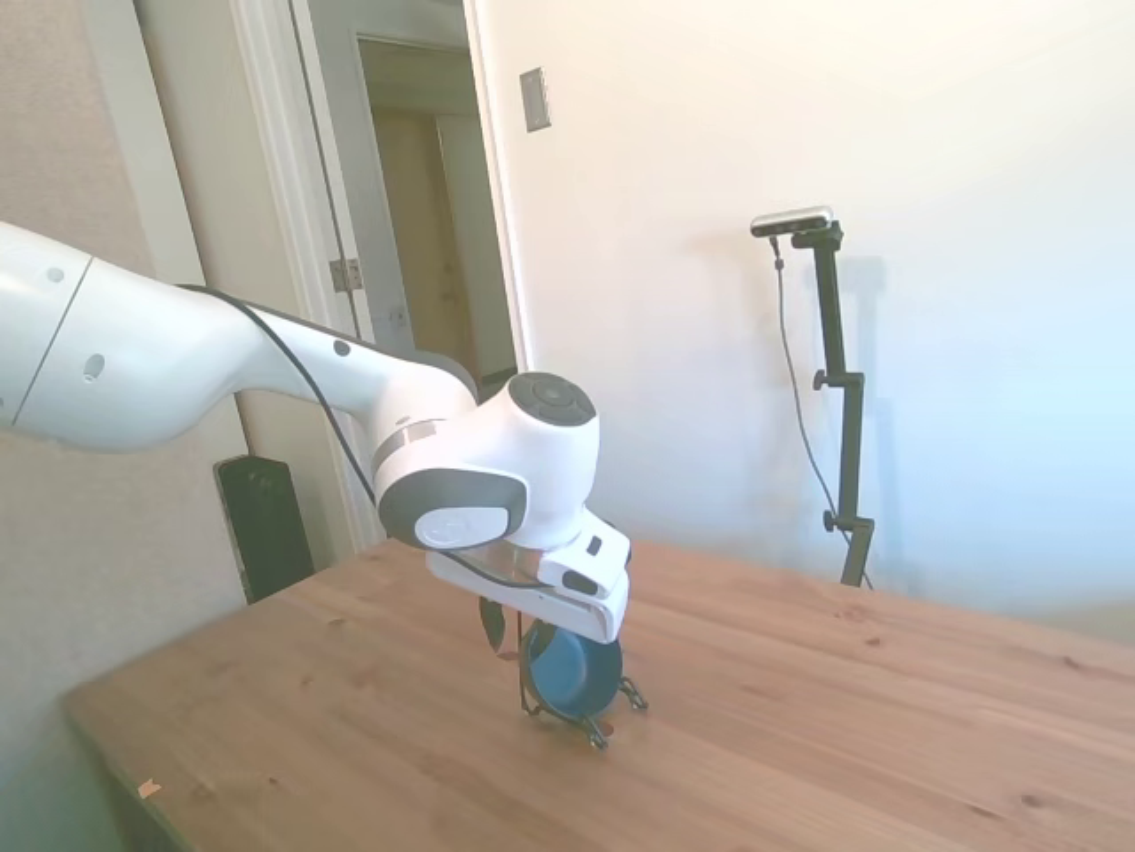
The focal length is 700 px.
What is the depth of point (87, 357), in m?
0.367
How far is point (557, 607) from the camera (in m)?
0.649
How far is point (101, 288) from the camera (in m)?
0.378
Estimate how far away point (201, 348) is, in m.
0.413
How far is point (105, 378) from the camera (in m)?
0.373
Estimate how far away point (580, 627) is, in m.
0.652
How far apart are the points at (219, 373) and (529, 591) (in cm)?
33.8
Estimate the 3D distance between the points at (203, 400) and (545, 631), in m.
0.393
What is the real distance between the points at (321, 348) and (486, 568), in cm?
25.5
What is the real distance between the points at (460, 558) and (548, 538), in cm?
12.9
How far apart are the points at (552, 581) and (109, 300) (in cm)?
37.9
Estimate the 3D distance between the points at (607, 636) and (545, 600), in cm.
6.5
